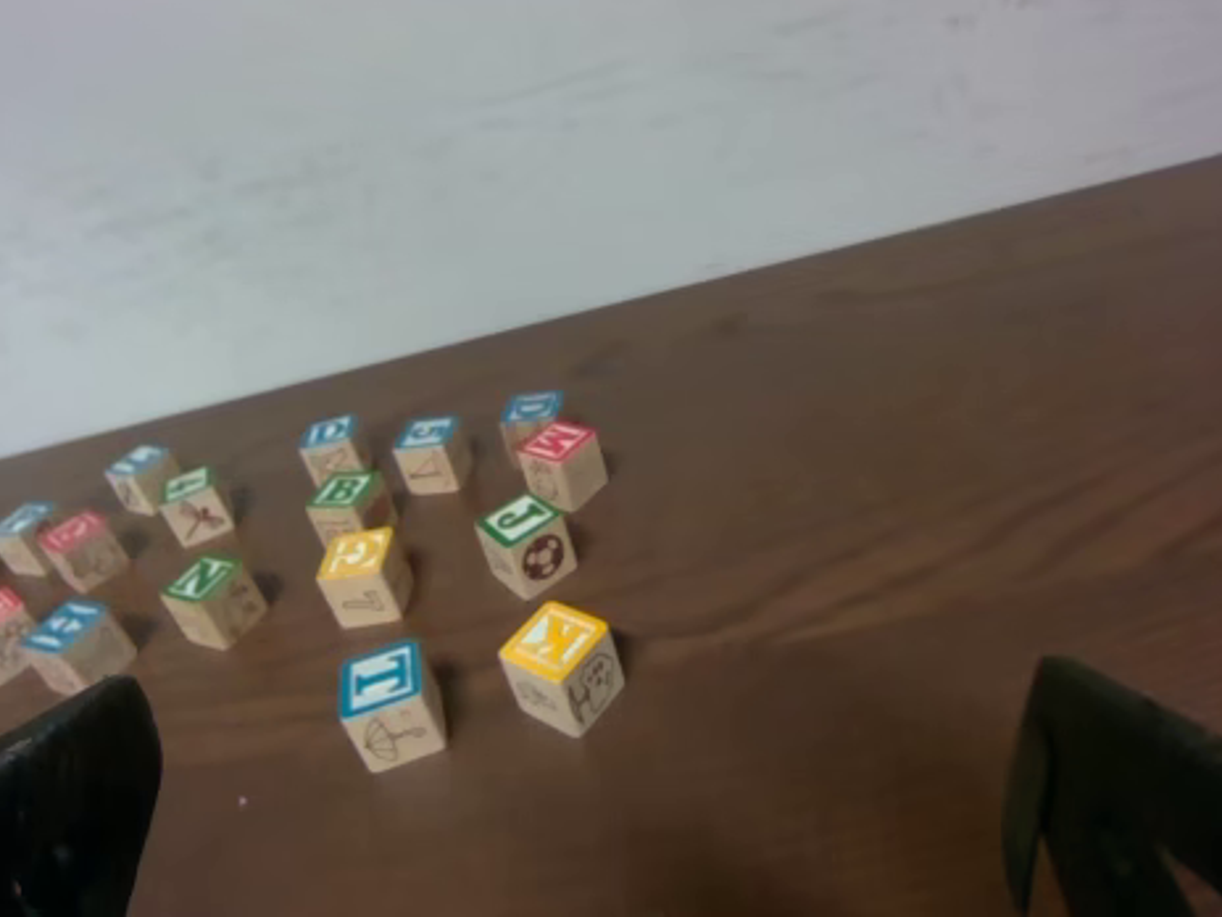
[request] If you removed whichever of the blue-faced cube at (80, 649) or the block at (559, 654) is further right in the image, which would remain?
(A) the blue-faced cube (B) the block
[reply] A
[request] To give the block at (559, 654) more sideways clearance from the blue-faced cube at (80, 649), which way should the block at (559, 654) be slid in the image, right or left?
(A) left (B) right
[reply] B
